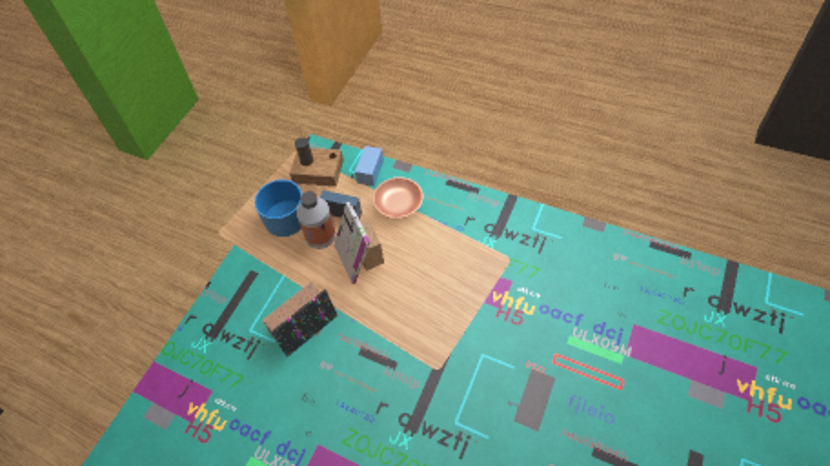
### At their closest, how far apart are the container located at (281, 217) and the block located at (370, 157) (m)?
0.115 m

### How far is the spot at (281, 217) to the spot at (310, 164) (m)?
0.160 m

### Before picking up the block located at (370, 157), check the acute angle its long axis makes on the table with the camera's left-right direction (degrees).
75 degrees

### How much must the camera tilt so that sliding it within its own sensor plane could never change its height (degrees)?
33 degrees

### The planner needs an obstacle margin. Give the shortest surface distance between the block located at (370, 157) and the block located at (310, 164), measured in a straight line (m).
0.041 m

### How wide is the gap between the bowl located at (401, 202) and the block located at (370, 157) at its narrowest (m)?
0.018 m

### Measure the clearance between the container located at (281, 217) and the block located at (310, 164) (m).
0.043 m

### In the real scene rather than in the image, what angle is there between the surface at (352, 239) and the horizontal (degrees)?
68 degrees

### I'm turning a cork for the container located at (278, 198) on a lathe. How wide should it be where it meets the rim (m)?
0.086 m

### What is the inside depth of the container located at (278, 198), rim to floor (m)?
0.063 m

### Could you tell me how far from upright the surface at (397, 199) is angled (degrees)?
88 degrees

